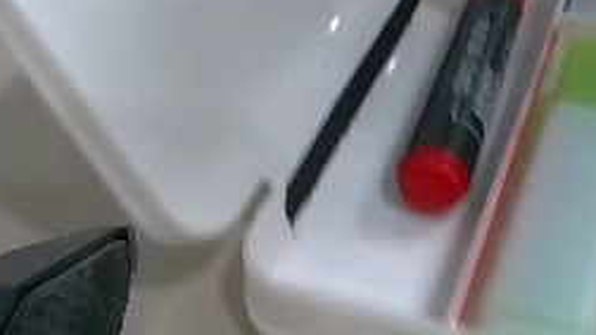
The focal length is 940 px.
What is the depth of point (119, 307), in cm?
10.1
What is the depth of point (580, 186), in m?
0.225
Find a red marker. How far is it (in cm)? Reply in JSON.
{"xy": [435, 167], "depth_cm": 22.6}
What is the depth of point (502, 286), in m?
0.204
